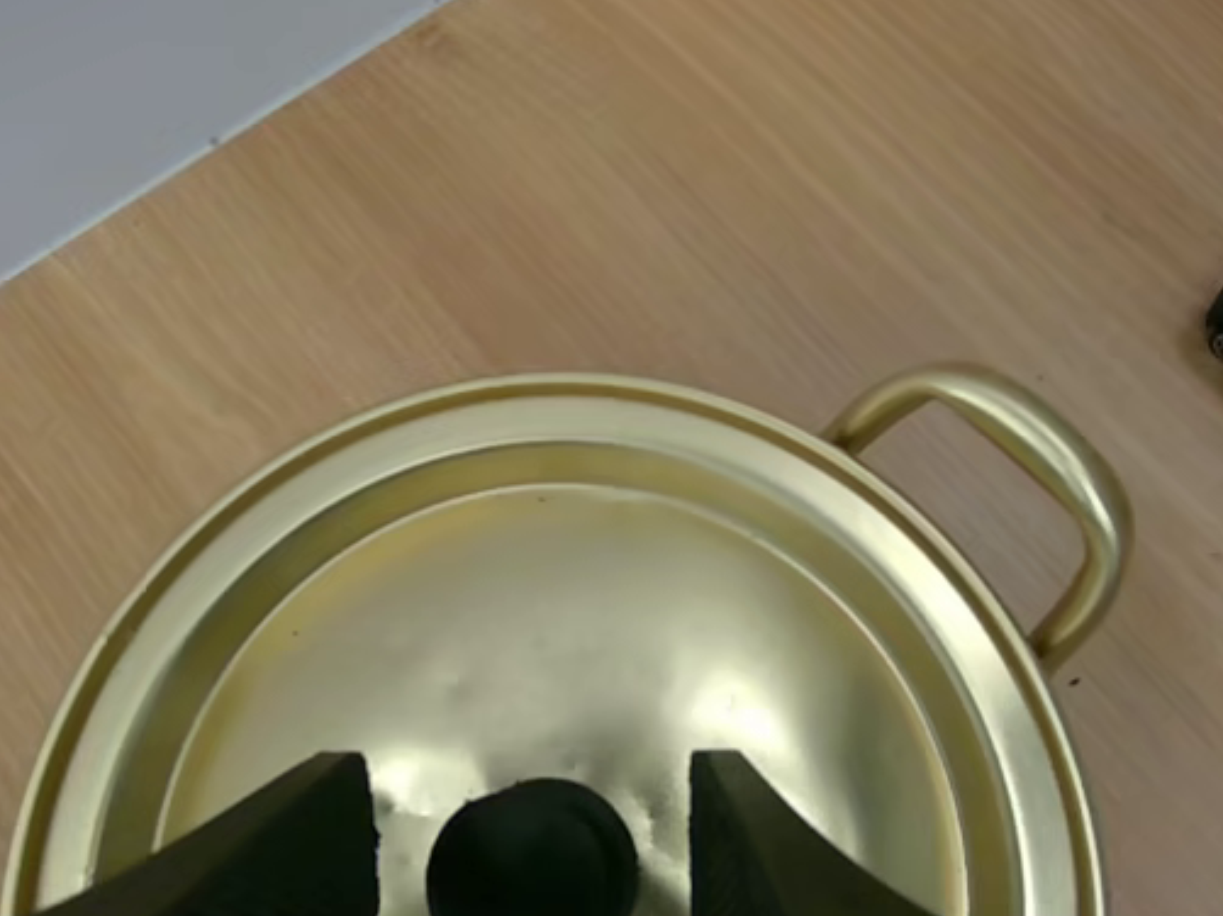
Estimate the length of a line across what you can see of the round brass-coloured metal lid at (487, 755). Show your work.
Physical size ≈ 17.1 cm
Edges: (43, 761), (1068, 748)
Size in pixels = √((1068 − 43)² + (761 − 748)²) = 1025 px
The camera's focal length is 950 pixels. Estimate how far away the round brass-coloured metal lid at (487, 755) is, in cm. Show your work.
Depth = focal length × physical size / size in pixels = 950 × 17.1 / 1025 = 15.8 cm
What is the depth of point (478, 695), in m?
0.160
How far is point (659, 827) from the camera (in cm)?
14.9
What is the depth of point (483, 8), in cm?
29.2
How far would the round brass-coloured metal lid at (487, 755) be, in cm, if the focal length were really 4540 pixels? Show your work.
Depth = focal length × physical size / size in pixels = 4540 × 17.1 / 1025 = 75.7 cm
